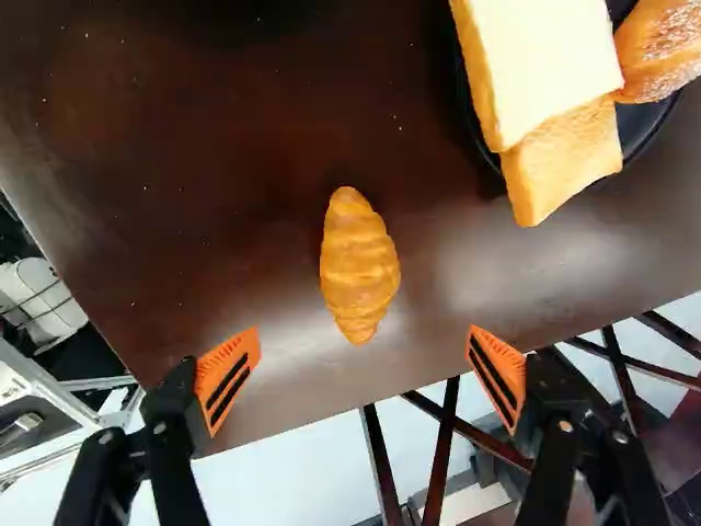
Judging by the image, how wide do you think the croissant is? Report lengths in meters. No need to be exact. 0.06 metres.
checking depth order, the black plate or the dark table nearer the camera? The dark table.
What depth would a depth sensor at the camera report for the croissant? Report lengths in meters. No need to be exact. 0.19 metres.
